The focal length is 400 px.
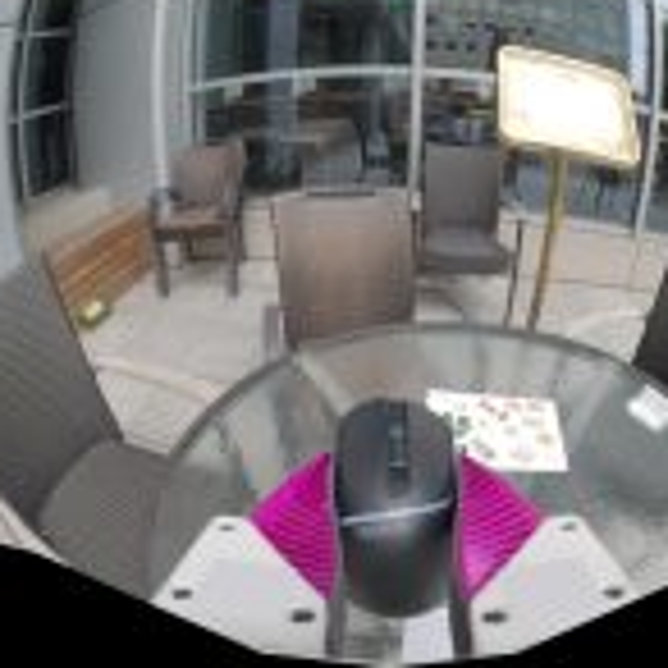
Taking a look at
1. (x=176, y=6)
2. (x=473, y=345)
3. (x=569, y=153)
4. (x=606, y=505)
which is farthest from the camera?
(x=176, y=6)

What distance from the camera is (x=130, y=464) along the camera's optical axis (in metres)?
0.94

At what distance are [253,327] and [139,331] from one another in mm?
771

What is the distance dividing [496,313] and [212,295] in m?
1.91

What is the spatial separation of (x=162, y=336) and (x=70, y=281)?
2.701ft

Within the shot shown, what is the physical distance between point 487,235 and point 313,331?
4.734 ft

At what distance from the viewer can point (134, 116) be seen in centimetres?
242.7

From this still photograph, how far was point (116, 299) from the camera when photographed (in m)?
2.71

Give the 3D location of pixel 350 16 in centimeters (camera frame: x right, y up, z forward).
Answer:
(2.4, 221.8, 215.6)

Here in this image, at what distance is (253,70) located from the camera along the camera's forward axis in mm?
2540

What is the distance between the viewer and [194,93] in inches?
104.30

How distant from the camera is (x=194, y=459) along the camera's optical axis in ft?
1.79

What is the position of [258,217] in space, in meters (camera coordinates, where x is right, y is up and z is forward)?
(-0.600, 0.885, 2.968)

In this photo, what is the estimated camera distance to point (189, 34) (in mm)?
2279

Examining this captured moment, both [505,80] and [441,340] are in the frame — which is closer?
[441,340]

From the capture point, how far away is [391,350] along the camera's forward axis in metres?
0.75

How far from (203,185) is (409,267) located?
78.61 inches

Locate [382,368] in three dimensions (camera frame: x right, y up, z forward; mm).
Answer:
(84, -61, 705)

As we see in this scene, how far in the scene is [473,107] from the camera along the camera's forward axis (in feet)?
7.52

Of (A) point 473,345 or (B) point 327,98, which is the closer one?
(A) point 473,345

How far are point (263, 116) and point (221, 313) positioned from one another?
61.78 inches

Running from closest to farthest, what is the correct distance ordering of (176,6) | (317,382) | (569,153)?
(317,382) → (569,153) → (176,6)

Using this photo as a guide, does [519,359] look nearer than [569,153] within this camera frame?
Yes
